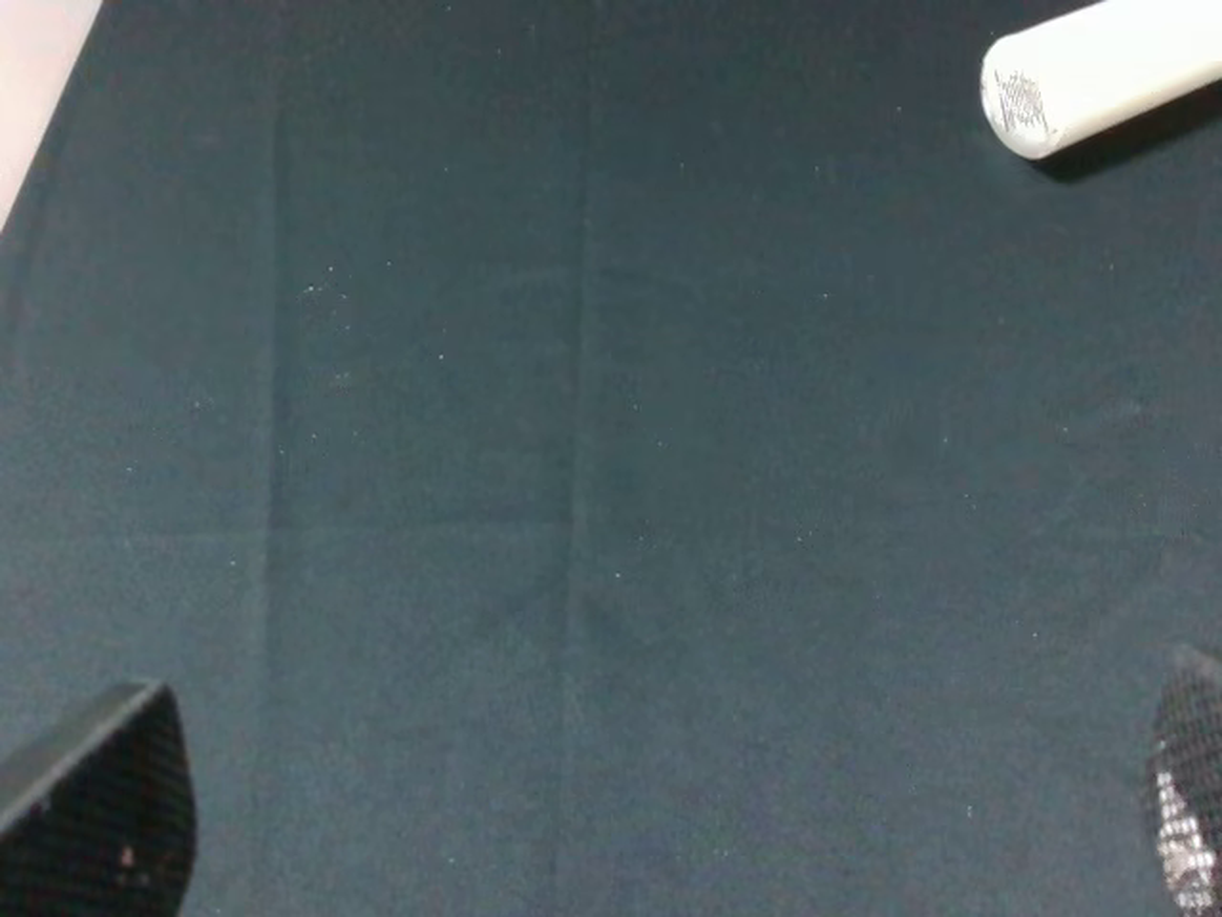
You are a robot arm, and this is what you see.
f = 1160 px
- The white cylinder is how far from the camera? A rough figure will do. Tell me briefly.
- Roughly 18 inches from the viewpoint.
